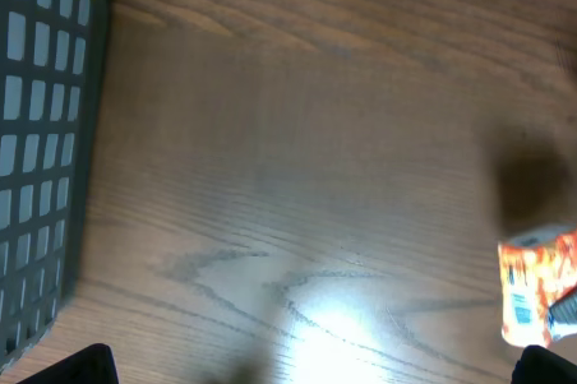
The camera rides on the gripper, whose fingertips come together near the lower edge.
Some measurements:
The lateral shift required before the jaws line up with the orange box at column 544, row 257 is 0.142 metres right.
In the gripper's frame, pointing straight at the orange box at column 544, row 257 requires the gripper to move down.
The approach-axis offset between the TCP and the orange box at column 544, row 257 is 0.147 metres.
